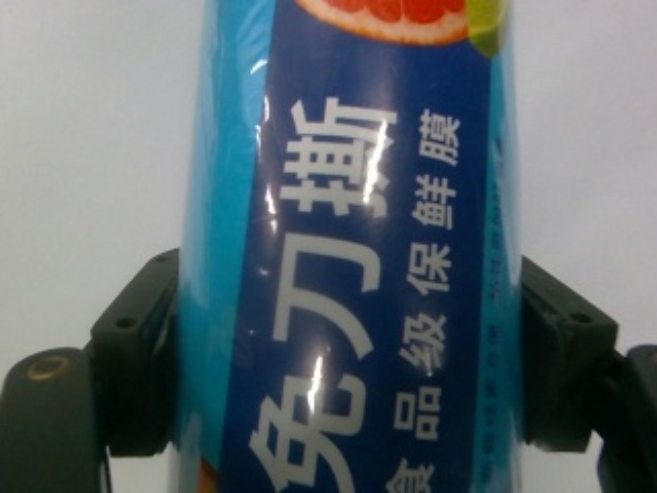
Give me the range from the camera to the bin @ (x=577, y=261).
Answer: bin not found
Tell me the distance from the viewpoint to the tube @ (x=348, y=206).
Answer: 2.5 inches
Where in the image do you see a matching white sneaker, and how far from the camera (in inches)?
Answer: not found
